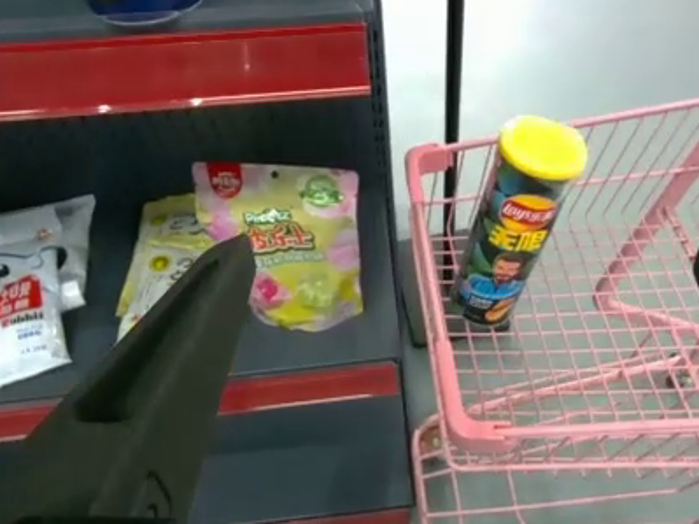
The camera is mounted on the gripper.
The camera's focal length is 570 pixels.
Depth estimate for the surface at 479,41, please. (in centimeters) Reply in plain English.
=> 208.1 centimeters from the camera.
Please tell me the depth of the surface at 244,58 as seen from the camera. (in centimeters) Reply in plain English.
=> About 34.2 centimeters from the camera.
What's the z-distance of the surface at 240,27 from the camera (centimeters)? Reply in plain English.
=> It's 33.8 centimeters away.
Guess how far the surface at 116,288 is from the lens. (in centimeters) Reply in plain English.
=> Approximately 76.7 centimeters.
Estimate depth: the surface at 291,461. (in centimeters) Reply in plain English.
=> I'd say 101.2 centimeters.
